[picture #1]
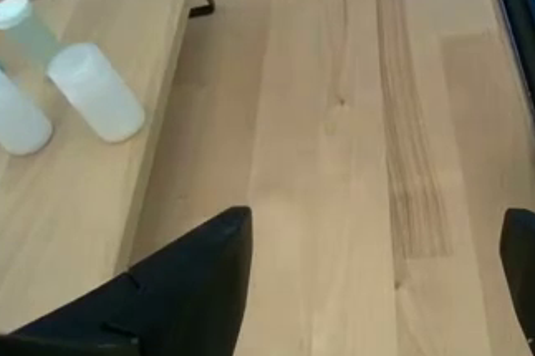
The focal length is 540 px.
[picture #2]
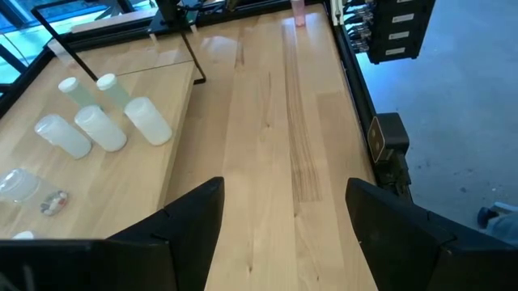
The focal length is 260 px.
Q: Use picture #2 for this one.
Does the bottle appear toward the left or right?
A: left
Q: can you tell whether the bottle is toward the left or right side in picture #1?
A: left
